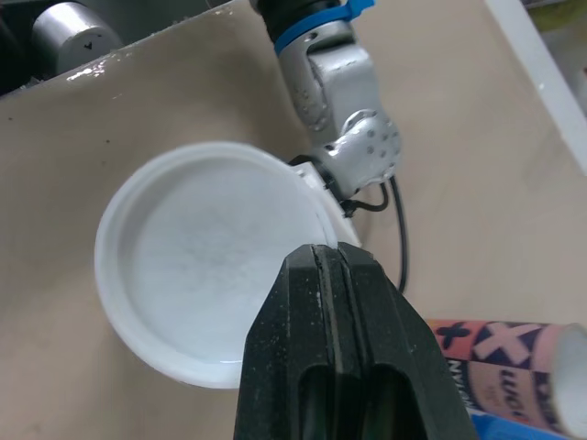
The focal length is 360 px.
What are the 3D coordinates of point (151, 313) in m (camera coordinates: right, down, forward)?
(-0.040, 0.026, 0.100)

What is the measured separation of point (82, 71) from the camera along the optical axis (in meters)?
0.248

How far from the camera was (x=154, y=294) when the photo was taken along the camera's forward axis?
0.101 metres

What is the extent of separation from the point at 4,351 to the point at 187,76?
0.716 ft

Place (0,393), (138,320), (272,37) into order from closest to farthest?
1. (138,320)
2. (0,393)
3. (272,37)

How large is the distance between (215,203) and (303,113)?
0.564 feet

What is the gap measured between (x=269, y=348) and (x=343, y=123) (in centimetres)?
20.9

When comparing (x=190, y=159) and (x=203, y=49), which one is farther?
(x=203, y=49)

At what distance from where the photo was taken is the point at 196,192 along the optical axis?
0.339 feet

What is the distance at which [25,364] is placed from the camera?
0.670ft

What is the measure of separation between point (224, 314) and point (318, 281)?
1.71 inches

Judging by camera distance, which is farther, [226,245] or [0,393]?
[0,393]

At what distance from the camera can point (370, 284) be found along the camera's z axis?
0.069 metres

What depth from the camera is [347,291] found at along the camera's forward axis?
0.069 m

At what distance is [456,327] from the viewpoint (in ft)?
0.895

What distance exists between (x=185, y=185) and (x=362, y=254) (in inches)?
2.13

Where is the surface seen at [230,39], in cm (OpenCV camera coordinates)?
(-5.6, -15.3, 30.3)

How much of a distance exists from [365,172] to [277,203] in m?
0.156

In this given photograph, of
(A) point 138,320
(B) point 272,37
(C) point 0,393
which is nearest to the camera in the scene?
(A) point 138,320

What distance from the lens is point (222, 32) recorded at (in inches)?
11.83

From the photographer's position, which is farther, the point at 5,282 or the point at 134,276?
the point at 5,282

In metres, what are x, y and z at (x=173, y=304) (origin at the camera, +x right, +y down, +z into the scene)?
(-0.035, 0.024, 0.102)

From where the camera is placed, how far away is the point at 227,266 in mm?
107
